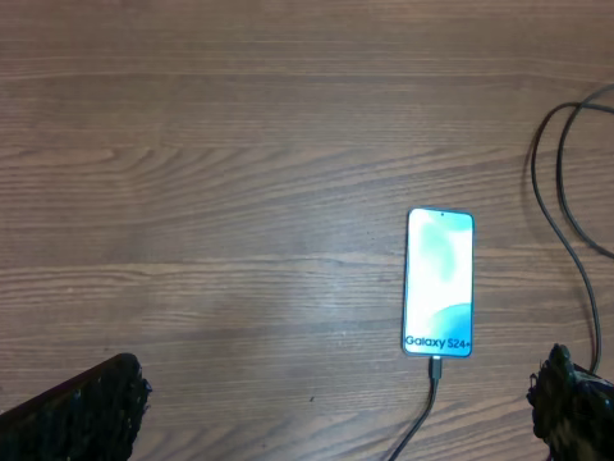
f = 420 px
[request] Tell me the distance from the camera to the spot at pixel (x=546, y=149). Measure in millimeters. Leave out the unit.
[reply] 487
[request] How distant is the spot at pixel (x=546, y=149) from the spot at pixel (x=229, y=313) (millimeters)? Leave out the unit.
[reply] 421
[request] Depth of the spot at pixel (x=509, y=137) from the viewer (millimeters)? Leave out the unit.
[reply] 488
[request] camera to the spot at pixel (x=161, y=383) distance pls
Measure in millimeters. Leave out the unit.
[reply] 414
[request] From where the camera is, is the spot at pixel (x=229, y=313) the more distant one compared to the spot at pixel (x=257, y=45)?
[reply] Nope
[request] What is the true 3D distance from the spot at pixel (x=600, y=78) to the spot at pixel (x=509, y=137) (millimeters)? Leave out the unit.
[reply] 169
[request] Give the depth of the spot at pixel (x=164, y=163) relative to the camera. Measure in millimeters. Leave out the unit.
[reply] 459
